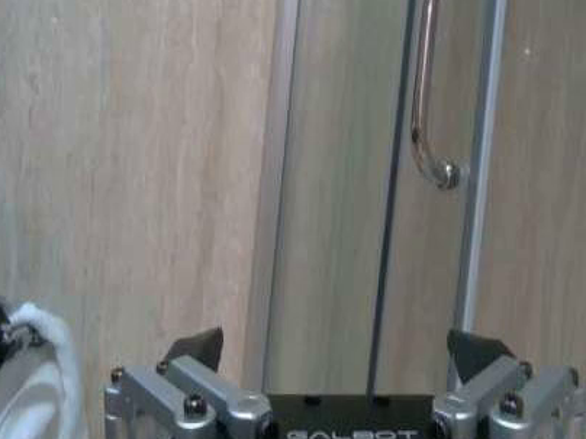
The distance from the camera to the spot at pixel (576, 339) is 40.4 inches.
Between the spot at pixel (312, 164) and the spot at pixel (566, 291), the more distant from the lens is the spot at pixel (566, 291).
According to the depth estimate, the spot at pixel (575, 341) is 40.3 inches from the camera.
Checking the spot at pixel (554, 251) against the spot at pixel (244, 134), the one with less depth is the spot at pixel (244, 134).
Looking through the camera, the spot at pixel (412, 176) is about 16.6 inches away.
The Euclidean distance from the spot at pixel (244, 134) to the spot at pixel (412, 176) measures 16.0 inches.
